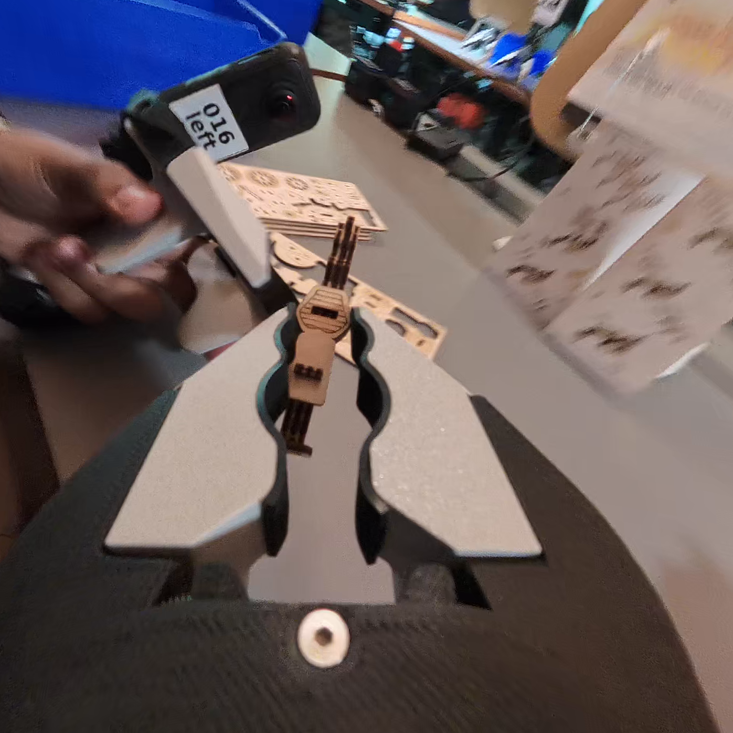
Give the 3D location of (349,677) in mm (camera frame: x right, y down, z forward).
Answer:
(-2, 34, 49)

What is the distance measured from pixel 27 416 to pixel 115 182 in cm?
11.8

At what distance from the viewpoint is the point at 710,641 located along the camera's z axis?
0.836ft

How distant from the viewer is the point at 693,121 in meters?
0.36

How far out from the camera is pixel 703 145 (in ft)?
1.19

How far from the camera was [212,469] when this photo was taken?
0.243 feet

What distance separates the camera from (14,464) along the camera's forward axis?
0.17m

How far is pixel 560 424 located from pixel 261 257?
27.8cm

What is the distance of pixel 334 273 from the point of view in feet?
0.49

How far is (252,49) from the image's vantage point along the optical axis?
0.41 metres

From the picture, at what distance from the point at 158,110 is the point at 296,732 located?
0.19m

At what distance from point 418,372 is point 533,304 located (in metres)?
0.35

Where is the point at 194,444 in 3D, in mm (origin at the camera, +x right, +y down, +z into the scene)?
(-33, 15, 78)

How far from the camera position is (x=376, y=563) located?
7.96 inches

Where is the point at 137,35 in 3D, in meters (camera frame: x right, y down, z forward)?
(-0.211, -0.302, 0.350)

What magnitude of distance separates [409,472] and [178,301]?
0.17 metres

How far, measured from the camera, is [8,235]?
18.4 cm
